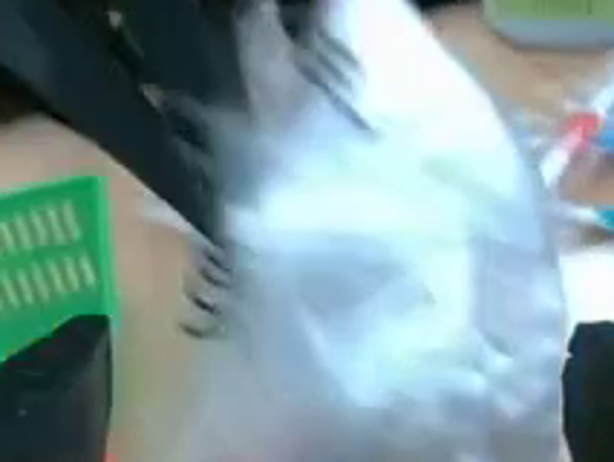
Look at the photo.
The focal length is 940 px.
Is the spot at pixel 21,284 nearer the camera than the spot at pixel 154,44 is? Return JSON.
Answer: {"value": false}
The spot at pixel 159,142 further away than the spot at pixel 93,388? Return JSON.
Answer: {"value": true}
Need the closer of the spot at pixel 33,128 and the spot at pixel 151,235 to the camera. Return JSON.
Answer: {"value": "spot at pixel 151,235"}
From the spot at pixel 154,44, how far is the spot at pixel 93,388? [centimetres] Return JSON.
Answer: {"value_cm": 5.7}
